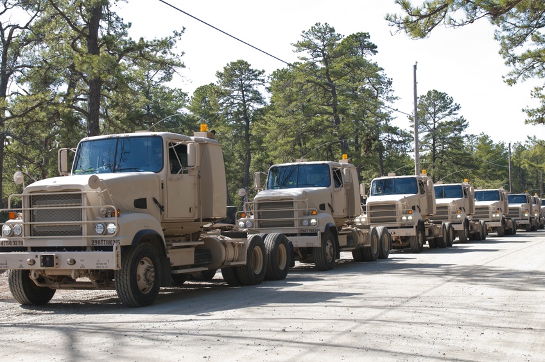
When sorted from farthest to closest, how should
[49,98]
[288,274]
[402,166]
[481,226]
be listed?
[402,166], [481,226], [49,98], [288,274]

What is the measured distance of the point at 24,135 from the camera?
28.9 meters

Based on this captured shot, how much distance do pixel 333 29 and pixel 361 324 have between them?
49004 millimetres

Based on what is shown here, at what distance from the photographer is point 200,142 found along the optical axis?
500 inches

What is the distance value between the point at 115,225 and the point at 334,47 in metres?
46.9

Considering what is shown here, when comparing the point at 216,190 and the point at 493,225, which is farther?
the point at 493,225

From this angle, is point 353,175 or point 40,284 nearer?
point 40,284

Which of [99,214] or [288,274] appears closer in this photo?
[99,214]

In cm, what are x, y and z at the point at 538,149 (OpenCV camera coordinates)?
(1544, -184, 3925)

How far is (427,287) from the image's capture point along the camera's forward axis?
1296 centimetres

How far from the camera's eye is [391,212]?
24.3 metres

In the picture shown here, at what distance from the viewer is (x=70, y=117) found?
2695 cm

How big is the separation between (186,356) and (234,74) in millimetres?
63601

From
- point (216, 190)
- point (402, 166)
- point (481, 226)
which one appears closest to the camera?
point (216, 190)

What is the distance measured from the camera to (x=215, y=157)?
1304 centimetres

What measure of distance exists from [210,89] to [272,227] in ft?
178

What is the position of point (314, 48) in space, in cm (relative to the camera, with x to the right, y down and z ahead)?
(347, -1086, 5521)

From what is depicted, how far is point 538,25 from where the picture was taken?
18.5 metres

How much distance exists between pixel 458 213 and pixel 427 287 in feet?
62.4

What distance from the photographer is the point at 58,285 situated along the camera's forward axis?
10786 mm

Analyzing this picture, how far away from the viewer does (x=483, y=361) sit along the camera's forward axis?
6635mm

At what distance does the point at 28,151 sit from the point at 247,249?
968 inches

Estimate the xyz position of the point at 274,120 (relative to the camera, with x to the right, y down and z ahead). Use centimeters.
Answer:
(16, -511, 5666)
